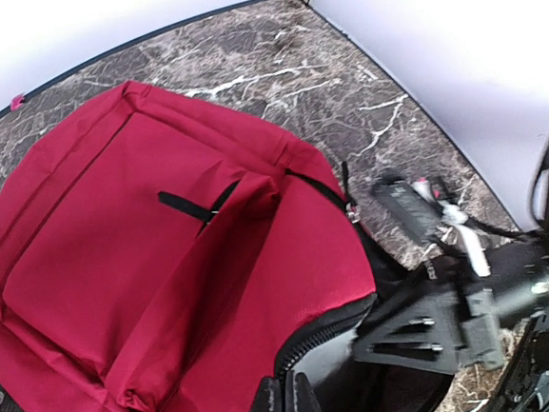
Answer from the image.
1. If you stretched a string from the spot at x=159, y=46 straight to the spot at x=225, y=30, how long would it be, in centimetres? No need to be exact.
11
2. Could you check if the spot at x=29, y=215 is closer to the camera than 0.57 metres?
yes
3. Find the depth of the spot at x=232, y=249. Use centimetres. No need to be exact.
29
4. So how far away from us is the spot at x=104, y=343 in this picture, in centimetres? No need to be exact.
23
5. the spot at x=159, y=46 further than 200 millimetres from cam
yes
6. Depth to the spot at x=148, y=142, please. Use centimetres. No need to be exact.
31
